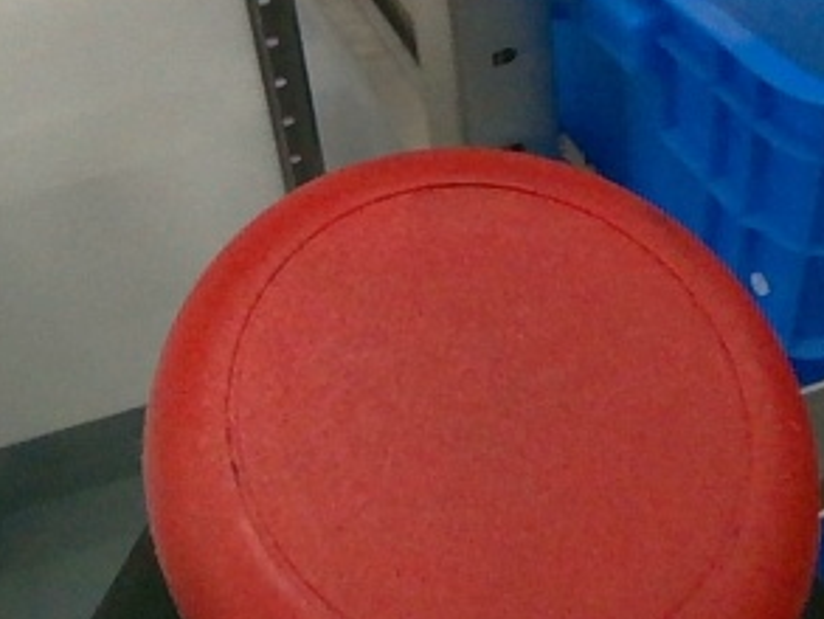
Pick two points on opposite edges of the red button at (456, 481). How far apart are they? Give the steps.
Actual span ≈ 3.8 cm
Edges: (147, 481), (819, 481)
Apparent span = 819 - 147 = 672 px
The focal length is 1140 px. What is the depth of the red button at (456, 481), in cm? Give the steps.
Depth = focal length × actual span / apparent span = 1140 × 3.8 / 672 = 6.4 cm
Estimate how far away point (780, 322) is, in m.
0.458
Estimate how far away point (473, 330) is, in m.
0.066
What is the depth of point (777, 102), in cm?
42.1
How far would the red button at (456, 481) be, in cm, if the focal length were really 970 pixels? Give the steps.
Depth = focal length × actual span / apparent span = 970 × 3.8 / 672 = 5.5 cm
